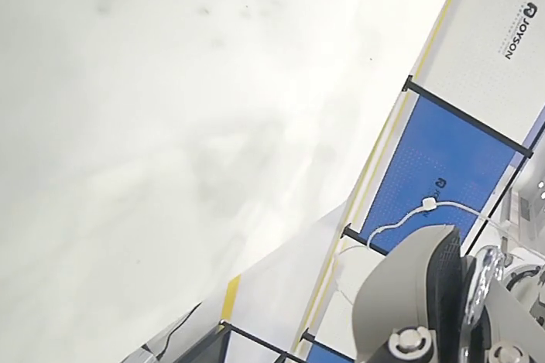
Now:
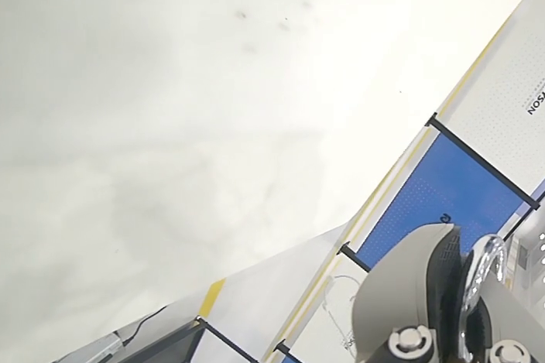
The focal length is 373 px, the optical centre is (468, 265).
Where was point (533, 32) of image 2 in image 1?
out of view
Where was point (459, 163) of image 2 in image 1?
[444, 123]
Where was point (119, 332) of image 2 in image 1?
[149, 346]
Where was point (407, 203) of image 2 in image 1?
[400, 174]
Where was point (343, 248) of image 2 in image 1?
[346, 230]
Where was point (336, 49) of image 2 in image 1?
[300, 27]
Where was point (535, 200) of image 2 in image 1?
[527, 148]
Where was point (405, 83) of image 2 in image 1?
[373, 49]
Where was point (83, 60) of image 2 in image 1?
[72, 84]
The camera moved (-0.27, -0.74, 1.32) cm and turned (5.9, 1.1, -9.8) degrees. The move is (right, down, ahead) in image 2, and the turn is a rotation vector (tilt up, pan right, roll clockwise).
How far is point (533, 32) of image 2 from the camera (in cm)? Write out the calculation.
Match in image 1: out of view, so can't triangulate
Depth by eye ≈ 262.4 cm
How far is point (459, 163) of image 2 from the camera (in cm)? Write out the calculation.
Match in image 1: (444, 123)
Lens distortion: small
With the camera's turn undone = (444, 123) rotated by (-5.9, -1.1, 9.8) degrees = (458, 163)
Shift in x = 458 − 459 = -1 px, too small to triangulate
Depth by eye ≈ 311.7 cm
